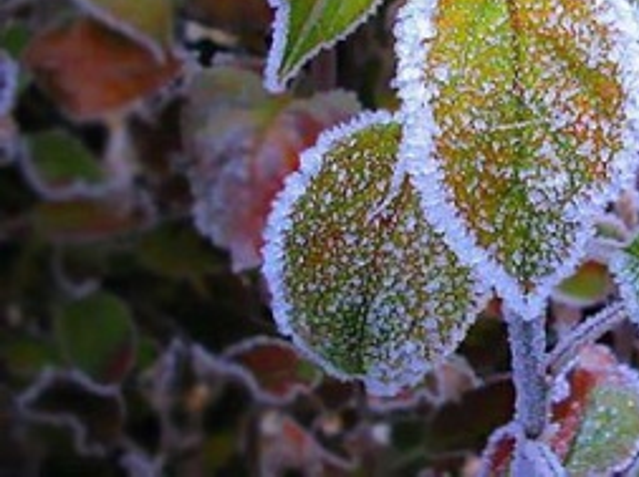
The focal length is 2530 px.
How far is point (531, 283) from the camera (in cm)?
32.1
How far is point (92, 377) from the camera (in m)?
0.514
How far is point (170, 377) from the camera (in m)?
0.527
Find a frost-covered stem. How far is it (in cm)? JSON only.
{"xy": [529, 372], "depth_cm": 36.2}
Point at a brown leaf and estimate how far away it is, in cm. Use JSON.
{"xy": [94, 69], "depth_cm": 49.6}
